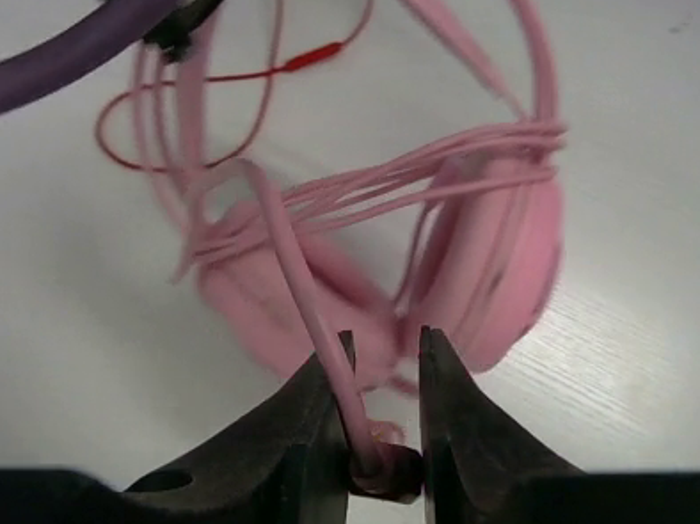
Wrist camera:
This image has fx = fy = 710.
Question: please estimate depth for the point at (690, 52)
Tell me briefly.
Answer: 512 mm, roughly.

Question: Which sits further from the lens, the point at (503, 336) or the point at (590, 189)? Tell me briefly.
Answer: It's the point at (590, 189).

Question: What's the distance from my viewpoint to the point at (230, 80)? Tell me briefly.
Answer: Close to 491 mm.

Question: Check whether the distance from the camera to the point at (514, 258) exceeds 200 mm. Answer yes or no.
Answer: yes

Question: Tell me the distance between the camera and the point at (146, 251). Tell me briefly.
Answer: About 458 mm from the camera.

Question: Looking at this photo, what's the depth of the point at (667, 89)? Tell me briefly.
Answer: Somewhere near 503 mm.

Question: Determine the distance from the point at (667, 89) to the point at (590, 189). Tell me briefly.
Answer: My estimate is 106 mm.

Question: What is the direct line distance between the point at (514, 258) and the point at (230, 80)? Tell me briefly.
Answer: Best guess: 295 mm.

